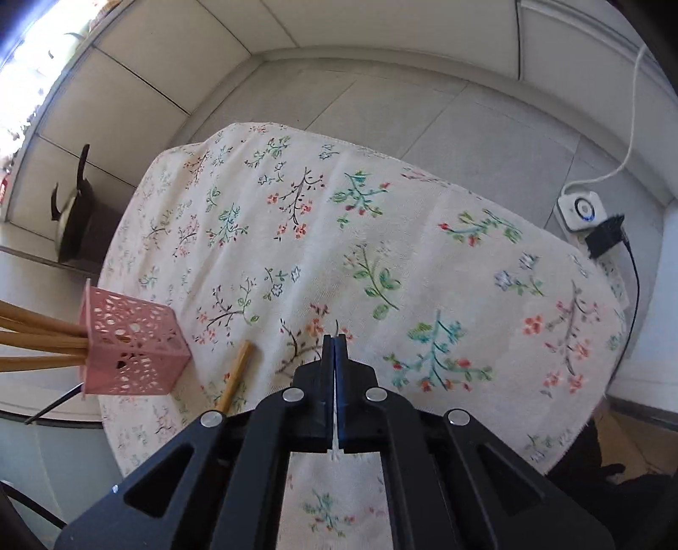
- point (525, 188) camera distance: 0.349 metres
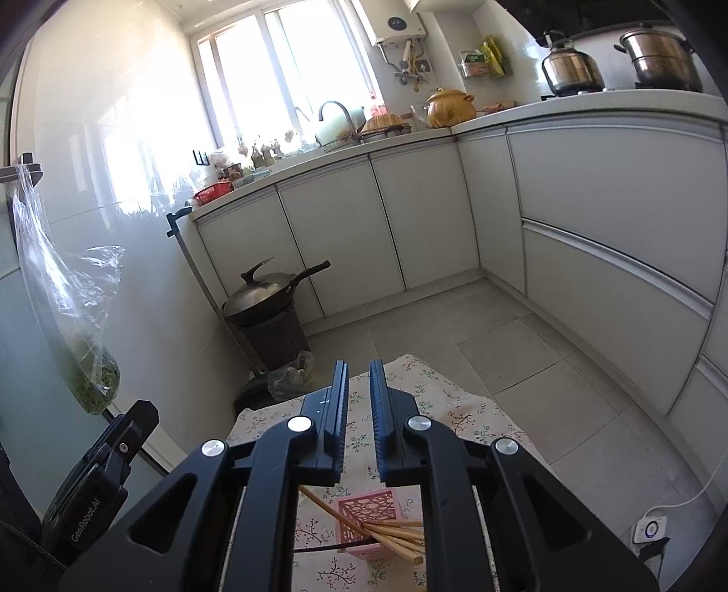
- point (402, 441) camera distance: 0.074 metres
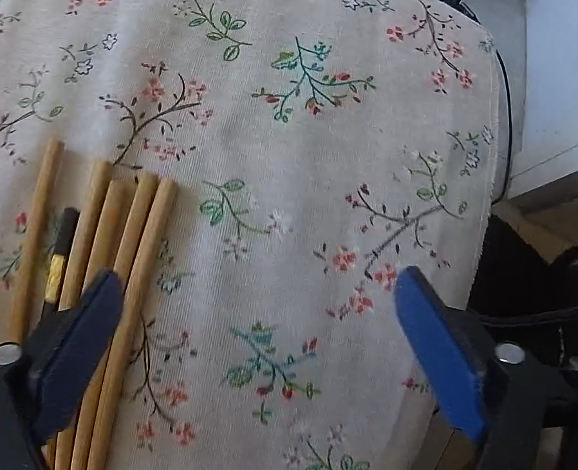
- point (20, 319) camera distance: 0.142 metres
